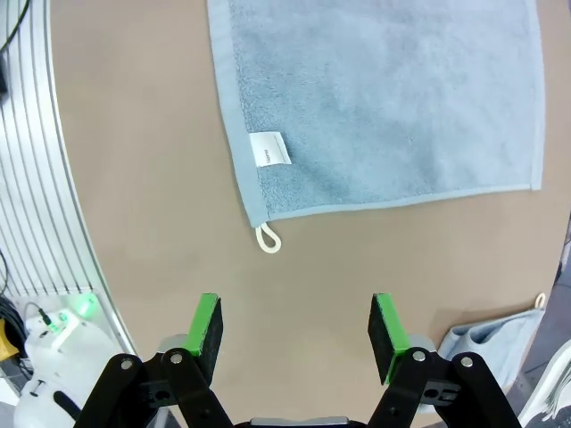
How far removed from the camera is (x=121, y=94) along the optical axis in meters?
0.250

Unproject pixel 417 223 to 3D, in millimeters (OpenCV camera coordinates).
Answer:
(131, 3, 309)

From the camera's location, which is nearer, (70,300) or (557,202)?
(557,202)

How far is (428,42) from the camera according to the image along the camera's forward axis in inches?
9.62

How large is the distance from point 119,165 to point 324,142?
0.190 metres

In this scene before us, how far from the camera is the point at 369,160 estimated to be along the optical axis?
282mm

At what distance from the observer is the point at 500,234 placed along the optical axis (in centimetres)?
32.0

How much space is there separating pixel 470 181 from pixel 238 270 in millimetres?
254

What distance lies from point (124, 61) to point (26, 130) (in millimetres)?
295

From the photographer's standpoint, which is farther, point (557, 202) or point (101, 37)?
point (557, 202)

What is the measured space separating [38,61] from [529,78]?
0.647 meters

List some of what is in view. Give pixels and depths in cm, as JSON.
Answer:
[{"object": "towel", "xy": [393, 89], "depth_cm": 26.0}]

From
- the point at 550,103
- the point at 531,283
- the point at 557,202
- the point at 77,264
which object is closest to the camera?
the point at 550,103

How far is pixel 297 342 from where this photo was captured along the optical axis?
35.6 centimetres

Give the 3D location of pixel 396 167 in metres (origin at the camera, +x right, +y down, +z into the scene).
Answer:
(0.101, -0.049, 0.285)

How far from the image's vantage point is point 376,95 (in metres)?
0.262

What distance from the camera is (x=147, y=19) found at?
22.7 cm

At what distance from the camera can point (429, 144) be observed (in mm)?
279
